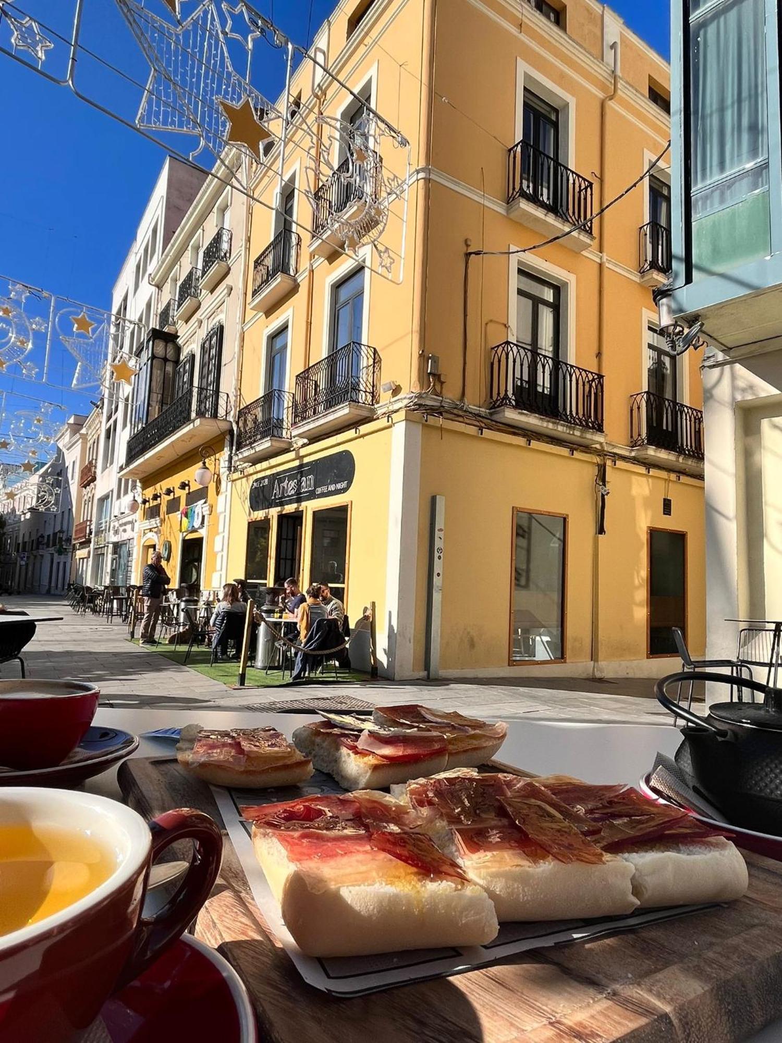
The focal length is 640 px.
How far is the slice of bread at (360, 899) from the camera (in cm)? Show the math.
Edge pixels: (270, 889), (496, 913)
Real size ≈ 18.6 cm
Size in the image = sqrt((496 - 270)^2 + (913 - 889)^2) = 227 px
Distance = focal length * real size / size in the image = 640 * 18.6 / 227 = 52.4 cm
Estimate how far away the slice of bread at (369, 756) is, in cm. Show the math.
Edge pixels: (291, 740), (448, 758)
Real size ≈ 23.6 cm
Size in the image = sqrt((448 - 291)^2 + (758 - 740)^2) = 158 px
Distance = focal length * real size / size in the image = 640 * 23.6 / 158 = 95.6 cm
